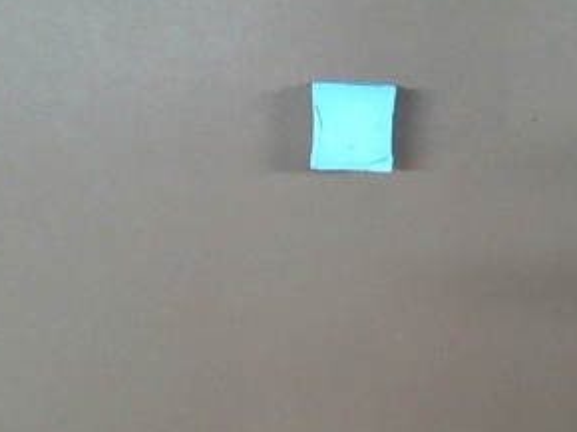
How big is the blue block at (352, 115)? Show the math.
Real size ≈ 6.5 cm
Endpoints: (351, 169), (354, 83)
Size in pixels = √((354 − 351)² + (169 − 83)²) = 86 px
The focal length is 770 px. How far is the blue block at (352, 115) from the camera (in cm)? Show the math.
Distance = focal length × real size / size in pixels = 770 × 6.5 / 86 = 58.2 cm
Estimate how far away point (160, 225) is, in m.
0.63
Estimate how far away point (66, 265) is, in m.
0.64
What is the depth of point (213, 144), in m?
0.61
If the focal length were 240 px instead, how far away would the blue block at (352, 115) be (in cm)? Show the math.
Distance = focal length × real size / size in pixels = 240 × 6.5 / 86 = 18.1 cm
